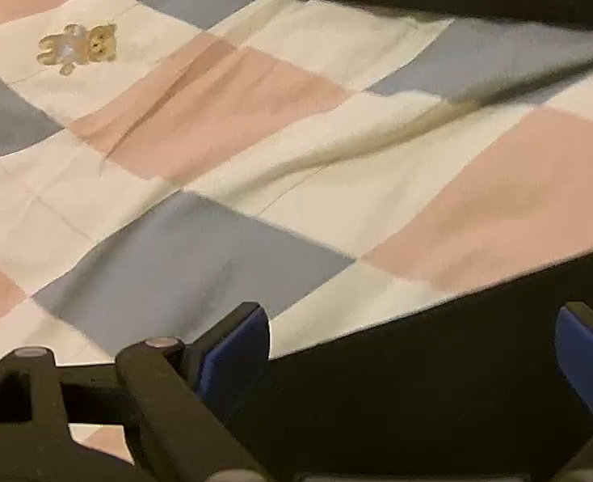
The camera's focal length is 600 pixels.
### Distance of the spot at x=386, y=356 from the lens? Tell me briefly.
Roughly 30.8 cm.

### Find the depth of the spot at x=35, y=68. Tell me briefly.
Roughly 46.0 cm.

### please estimate depth for the spot at x=449, y=105
Tell me briefly.
Looks like 34.5 cm.

### The spot at x=446, y=440 — depth? Tell me briefly.
Depth: 28.7 cm.

### Estimate how far from the lens the spot at x=233, y=183 is. Answer in a sentence.
It's about 38.3 cm away.

### What's the depth to the spot at x=146, y=131? Tell me briefly.
Estimated at 42.3 cm.

### For this image, determine the depth of the spot at x=477, y=135. Tell me briefly.
About 33.1 cm from the camera.

### Please estimate how far the spot at x=233, y=183 lies from the spot at x=146, y=131. Tell me briefly.
Looks like 9.0 cm.

